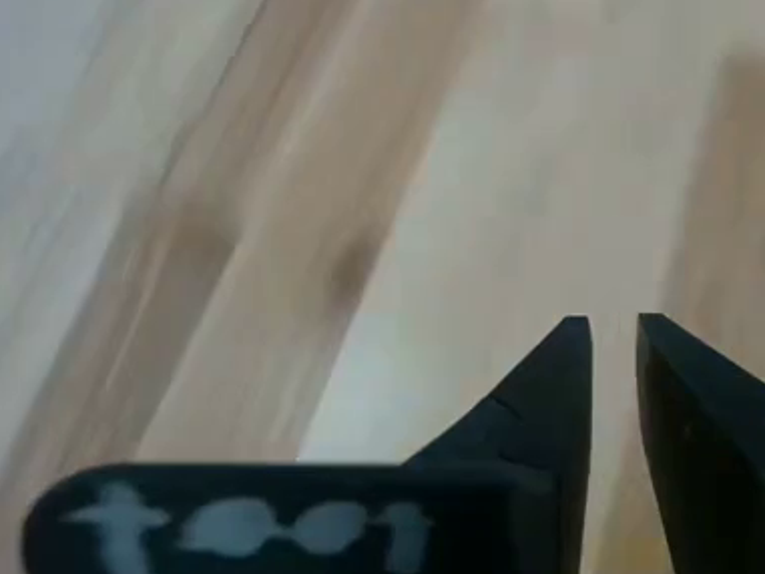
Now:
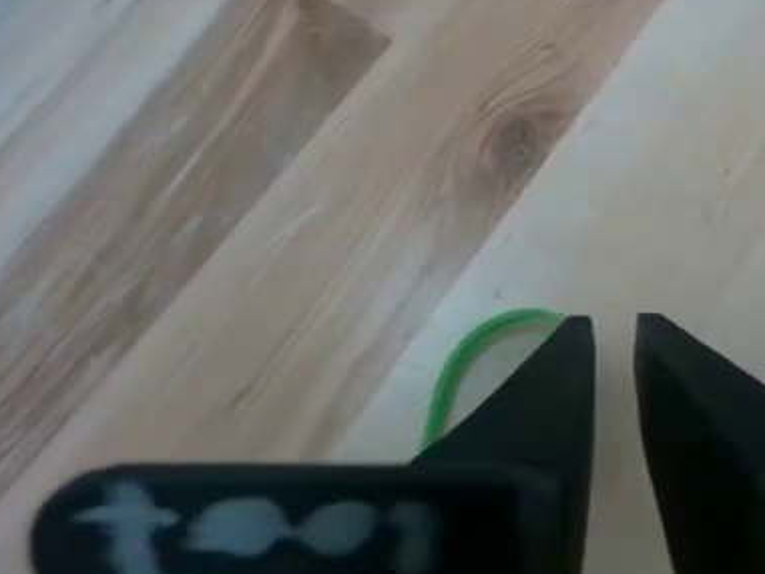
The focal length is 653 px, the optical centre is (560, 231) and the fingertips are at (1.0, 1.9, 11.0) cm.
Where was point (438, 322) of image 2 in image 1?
[326, 405]
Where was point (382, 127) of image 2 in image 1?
[256, 284]
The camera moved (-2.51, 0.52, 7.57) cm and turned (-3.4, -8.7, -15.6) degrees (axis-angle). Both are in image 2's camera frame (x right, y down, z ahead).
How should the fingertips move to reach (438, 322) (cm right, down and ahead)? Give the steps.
In image 1: (326, 405)
Lens distortion: small, but the point shifts too little to triangulate reliably
Depth by eye ≈ 12.5 cm
Right of the camera = (x - centre x) × depth / focal length = (438 - 560) × 12.5 / 653 = -2.3 cm
Down from the camera = (y - centre y) × depth / focal length = (322 - 231) × 12.5 / 653 = 1.7 cm
From the fingertips = (right, down, depth) - fingertips = (-2.3, 1.7, 12.5) - (1.0, 1.9, 11.0) = (-3.3, -0.2, 1.5) cm
Would the fingertips close on that exact spot? maybe
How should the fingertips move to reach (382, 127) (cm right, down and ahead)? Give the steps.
In image 1: (256, 284)
Lens distortion: small
Corrected for the turn = (256, 284) rotated by (3.4, 8.7, 15.6) degrees = (371, 178)
Parallax in y = 178 - 127 = 51 px
Pixels from centre = 178 - 231 = -53 px
Depth = (focal length × move down - pixels from centre × move ahead) / parallax = (653 × 0.52 - (-53) × 7.57) / 51 = (339.56 - (-401.21)) / 51 = 740.77 / 51 = 14.5 cm
Right of the camera = (x - centre x) × depth / focal length = (382 - 560) × 14.5 / 653 = -4.0 cm
Down from the camera = (y - centre y) × depth / focal length = (127 - 231) × 14.5 / 653 = -2.3 cm
From the fingertips = (right, down, depth) - fingertips = (-4.0, -2.3, 14.5) - (1.0, 1.9, 11.0) = (-5.0, -4.2, 3.5) cm
Would the fingertips close on that exact spot? no
